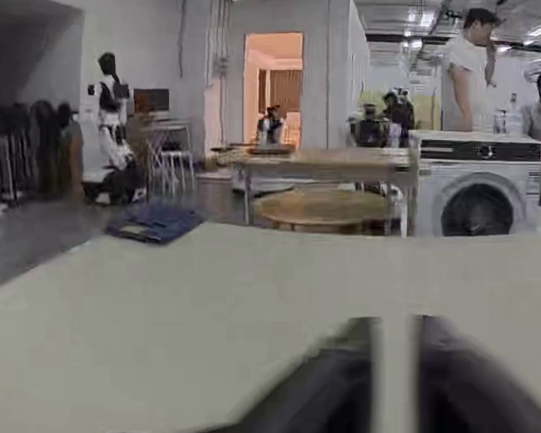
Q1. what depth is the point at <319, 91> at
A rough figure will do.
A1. 20 ft

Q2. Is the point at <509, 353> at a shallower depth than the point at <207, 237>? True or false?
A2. True

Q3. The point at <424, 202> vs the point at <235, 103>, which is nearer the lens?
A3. The point at <424, 202>

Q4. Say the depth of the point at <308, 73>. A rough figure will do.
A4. 20 ft

